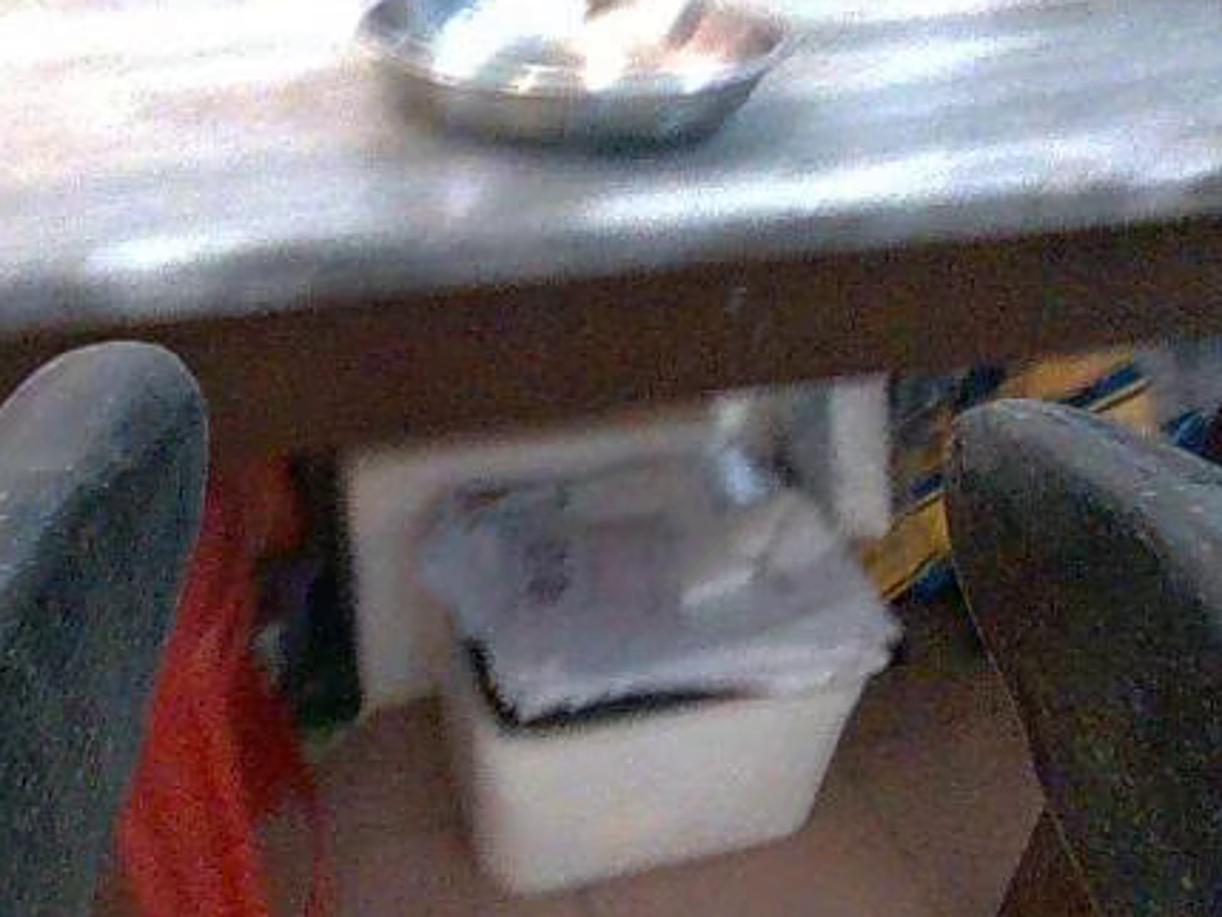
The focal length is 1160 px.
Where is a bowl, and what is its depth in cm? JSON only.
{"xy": [548, 55], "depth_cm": 46.6}
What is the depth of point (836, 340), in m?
0.429
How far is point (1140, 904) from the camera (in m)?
0.076
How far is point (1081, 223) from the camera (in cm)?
41.4
